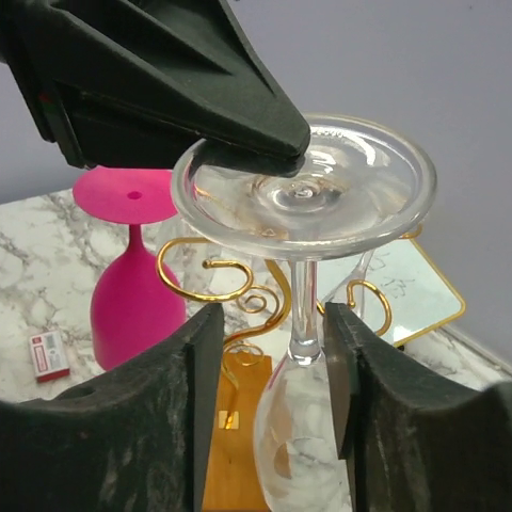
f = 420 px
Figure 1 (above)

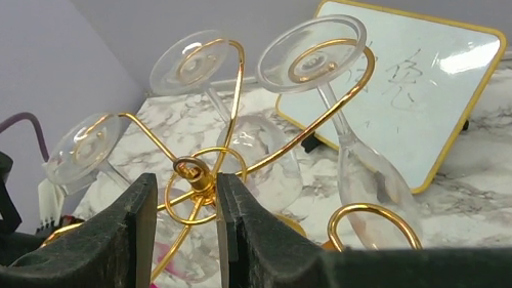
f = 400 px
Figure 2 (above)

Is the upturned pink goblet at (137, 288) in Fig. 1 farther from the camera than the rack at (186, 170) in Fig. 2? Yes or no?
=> Yes.
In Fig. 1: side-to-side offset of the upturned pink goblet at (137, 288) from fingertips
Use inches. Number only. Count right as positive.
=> -4.4
